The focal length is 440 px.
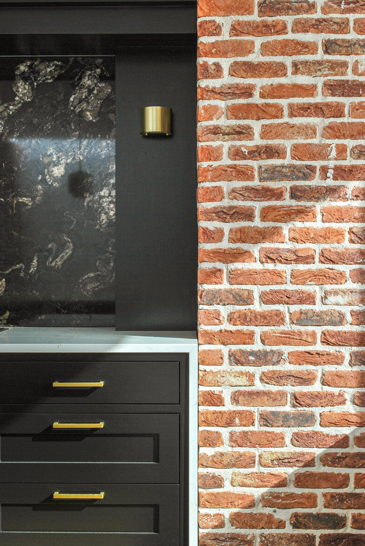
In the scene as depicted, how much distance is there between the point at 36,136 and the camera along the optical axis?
2521 millimetres

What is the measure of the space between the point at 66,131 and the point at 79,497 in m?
1.89

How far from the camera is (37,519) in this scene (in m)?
1.89

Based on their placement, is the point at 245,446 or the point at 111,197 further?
the point at 111,197

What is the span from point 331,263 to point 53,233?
155 centimetres

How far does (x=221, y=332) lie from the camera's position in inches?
73.6

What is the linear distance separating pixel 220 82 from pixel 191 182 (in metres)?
0.56

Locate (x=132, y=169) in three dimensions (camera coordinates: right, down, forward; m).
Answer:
(-0.26, -0.53, 2.26)

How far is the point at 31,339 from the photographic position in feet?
6.65

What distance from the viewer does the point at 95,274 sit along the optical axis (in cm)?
255

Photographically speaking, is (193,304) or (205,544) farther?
(193,304)

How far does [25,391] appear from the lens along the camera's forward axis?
190cm

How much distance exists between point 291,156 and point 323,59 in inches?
16.6

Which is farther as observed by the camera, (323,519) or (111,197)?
(111,197)

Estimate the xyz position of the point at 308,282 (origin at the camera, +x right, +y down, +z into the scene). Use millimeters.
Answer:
(530, 42, 1856)

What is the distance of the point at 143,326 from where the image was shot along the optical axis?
2261 mm

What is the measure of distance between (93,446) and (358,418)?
113 centimetres

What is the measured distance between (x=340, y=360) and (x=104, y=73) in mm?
1970

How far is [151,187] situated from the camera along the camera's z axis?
226cm

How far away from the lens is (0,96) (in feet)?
8.26

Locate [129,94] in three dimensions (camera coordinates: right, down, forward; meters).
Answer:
(-0.27, -0.91, 2.26)
